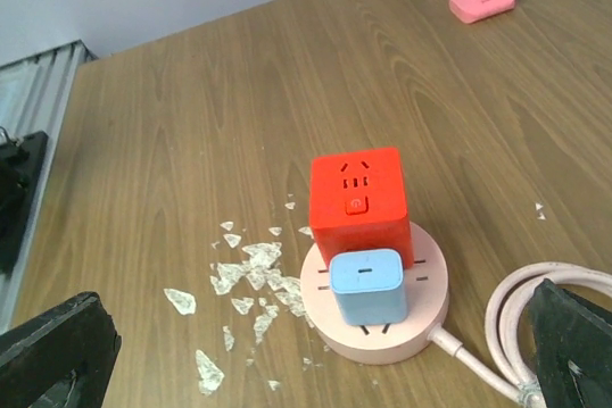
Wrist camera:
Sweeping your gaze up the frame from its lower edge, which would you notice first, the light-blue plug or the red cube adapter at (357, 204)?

The light-blue plug.

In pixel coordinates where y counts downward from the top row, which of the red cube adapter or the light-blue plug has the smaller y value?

The red cube adapter.

